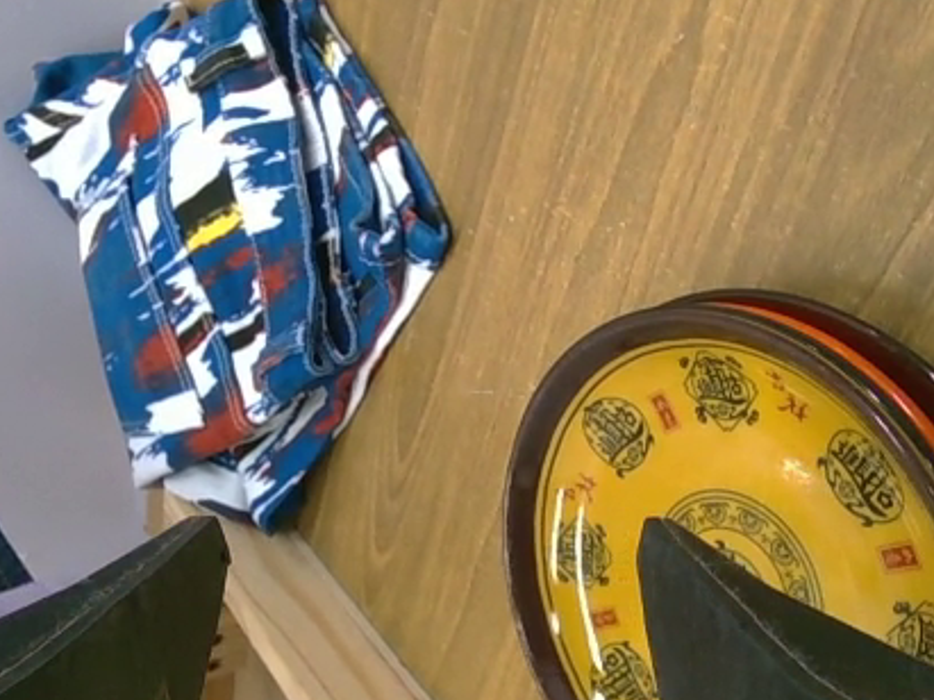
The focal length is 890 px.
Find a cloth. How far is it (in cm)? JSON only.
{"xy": [237, 176], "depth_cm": 41.0}
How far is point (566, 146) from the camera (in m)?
0.291
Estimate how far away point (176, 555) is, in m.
0.127
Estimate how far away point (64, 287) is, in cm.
61.2
